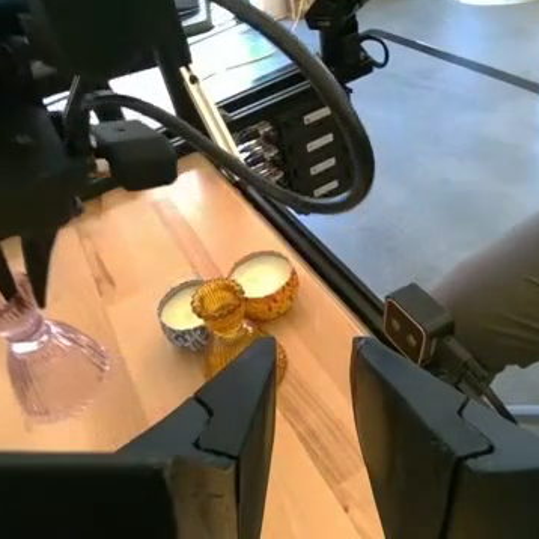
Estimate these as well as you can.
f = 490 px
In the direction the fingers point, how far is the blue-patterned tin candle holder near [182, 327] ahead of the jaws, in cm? 28
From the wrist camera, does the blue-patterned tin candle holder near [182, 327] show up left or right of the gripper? left
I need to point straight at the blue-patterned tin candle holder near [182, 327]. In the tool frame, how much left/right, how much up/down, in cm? left: 8 and down: 13
